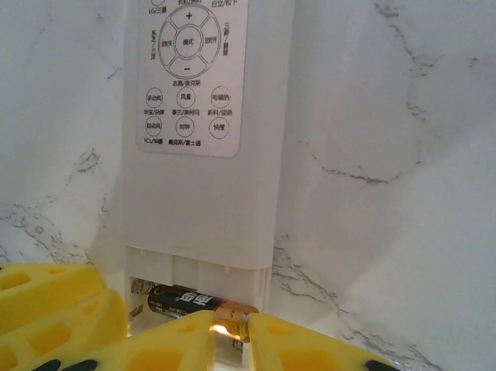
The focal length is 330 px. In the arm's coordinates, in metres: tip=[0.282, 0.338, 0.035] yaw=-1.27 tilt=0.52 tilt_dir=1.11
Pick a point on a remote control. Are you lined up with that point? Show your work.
Remote control: pixel (205, 199)
Where the gripper would land: (237, 322)
Offset right in the picture ≈ -0.010 m
Offset up in the picture ≈ 0.036 m
Picture right, in the arm's axes = (cos(yaw), sin(yaw)) = (cos(-1.27), sin(-1.27)) = (0.296, -0.955)
Picture up, in the arm's axes = (-sin(yaw), cos(yaw)) = (0.955, 0.296)
Move = offset right × picture right + offset up × picture up = -0.010 × (0.296, -0.955) + 0.036 × (0.955, 0.296) = (0.031, 0.020) m
New position = tip + move = (0.282, 0.338) + (0.031, 0.020) = (0.313, 0.358) m
Distance to move = √(0.031² + 0.020²) = 0.037 m
Lined up (within 0.02 m)? 0.037 ≥ 0.02, so no
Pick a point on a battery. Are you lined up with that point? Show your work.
Battery: pixel (176, 300)
Where the gripper would land: (237, 322)
Offset right in the picture ≈ -0.022 m
Offset up in the picture ≈ 0.003 m
Picture right, in the arm's axes = (cos(yaw), sin(yaw)) = (cos(-1.27), sin(-1.27)) = (0.296, -0.955)
Picture up, in the arm's axes = (-sin(yaw), cos(yaw)) = (0.955, 0.296)
Move = offset right × picture right + offset up × picture up = -0.022 × (0.296, -0.955) + 0.003 × (0.955, 0.296) = (-0.004, 0.022) m
New position = tip + move = (0.282, 0.338) + (-0.004, 0.022) = (0.278, 0.360) m
Distance to move = √((-0.004)² + 0.022²) = 0.022 m
Lined up (within 0.02 m)? 0.022 ≥ 0.02, so no
